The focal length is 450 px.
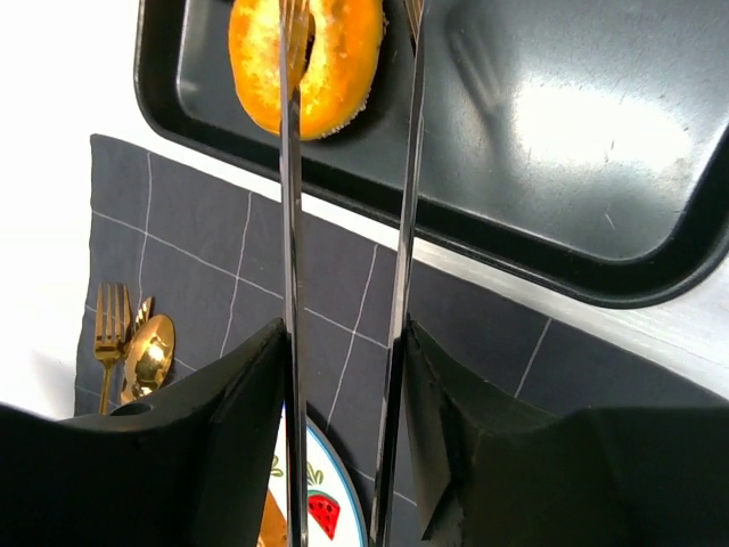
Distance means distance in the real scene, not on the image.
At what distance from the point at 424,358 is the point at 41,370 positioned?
0.512 meters

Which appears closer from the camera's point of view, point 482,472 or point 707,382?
point 482,472

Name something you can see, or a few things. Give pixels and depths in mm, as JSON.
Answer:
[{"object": "glazed doughnut", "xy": [330, 51], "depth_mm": 208}, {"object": "black tray", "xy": [637, 285], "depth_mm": 184}]

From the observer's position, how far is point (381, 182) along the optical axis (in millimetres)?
244

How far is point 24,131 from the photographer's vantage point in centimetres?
40.3

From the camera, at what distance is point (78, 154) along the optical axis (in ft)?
1.218

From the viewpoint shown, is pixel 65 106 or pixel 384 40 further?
pixel 65 106

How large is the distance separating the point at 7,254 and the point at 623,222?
1.810 feet

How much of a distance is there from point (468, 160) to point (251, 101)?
0.383ft

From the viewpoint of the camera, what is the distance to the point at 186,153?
1.022 ft

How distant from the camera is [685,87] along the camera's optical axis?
0.579ft

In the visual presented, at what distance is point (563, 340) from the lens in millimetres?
213

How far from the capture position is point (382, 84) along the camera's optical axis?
23.5 centimetres

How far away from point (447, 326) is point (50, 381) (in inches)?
17.35

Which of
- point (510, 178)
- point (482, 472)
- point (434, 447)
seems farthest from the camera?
point (510, 178)

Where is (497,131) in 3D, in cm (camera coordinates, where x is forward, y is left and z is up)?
(21.3, -6.3, 7.1)

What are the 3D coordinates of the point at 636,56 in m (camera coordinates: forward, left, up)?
(0.182, -0.112, 0.093)

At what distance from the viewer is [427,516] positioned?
0.092 metres
